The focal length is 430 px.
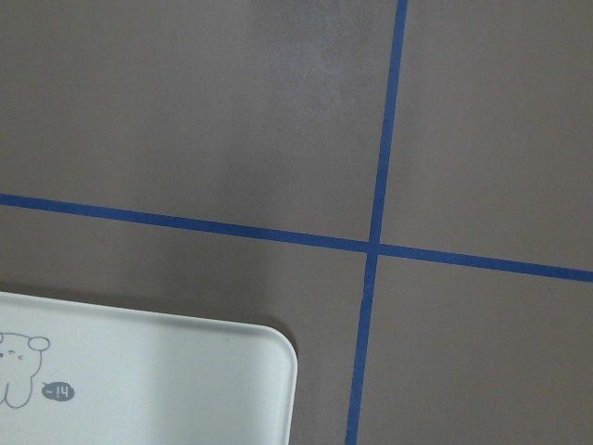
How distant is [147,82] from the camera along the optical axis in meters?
0.402

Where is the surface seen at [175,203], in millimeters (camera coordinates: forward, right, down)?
(392, -111, -16)

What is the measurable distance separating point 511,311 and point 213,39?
376mm

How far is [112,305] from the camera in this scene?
382 millimetres

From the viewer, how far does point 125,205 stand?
15.39 inches

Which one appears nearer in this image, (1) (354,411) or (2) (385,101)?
(1) (354,411)

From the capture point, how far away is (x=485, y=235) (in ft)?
1.295

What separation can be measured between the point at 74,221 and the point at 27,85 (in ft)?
0.450

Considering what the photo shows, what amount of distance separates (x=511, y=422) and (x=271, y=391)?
216 millimetres

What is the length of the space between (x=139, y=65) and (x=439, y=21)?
0.291 meters

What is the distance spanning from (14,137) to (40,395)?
23.4 cm

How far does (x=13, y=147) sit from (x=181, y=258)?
0.614ft

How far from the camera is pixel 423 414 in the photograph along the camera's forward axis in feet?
1.247

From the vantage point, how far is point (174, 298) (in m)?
0.384

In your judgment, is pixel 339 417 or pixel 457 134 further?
pixel 457 134

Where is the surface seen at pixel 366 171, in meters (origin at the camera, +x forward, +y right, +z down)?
(0.398, 0.065, -0.046)

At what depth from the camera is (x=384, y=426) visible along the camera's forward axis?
14.90 inches

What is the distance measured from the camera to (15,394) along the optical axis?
37.1cm

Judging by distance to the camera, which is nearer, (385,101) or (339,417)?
(339,417)

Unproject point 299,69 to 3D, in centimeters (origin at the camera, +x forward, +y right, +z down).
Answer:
(40.6, 0.3, -14.3)

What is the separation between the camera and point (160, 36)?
406 millimetres
